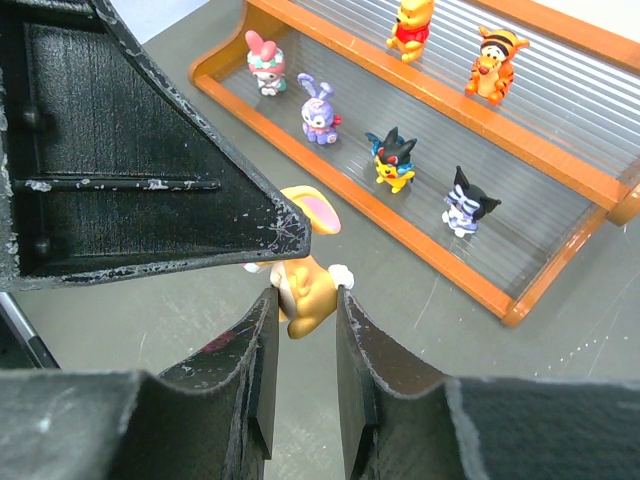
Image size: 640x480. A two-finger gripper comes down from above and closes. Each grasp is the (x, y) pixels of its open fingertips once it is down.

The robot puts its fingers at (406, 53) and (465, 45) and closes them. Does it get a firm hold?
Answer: No

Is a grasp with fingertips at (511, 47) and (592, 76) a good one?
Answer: No

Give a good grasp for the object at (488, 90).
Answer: [[450, 57], [524, 92]]

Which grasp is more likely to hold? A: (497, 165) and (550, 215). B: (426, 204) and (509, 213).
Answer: B

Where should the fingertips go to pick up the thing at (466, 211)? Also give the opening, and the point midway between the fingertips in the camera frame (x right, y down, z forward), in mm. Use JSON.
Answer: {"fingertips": [[435, 226], [494, 187]], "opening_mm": 74, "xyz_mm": [138, -35, 372]}

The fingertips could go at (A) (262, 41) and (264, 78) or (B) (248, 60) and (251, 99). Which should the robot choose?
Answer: A

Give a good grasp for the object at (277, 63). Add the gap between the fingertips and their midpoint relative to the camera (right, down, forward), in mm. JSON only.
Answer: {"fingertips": [[242, 45], [287, 72]], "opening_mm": 81, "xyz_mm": [-67, -221, 465]}

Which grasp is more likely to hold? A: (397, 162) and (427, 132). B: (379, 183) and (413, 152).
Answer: B

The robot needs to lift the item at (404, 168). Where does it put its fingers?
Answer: [[357, 143], [421, 165]]

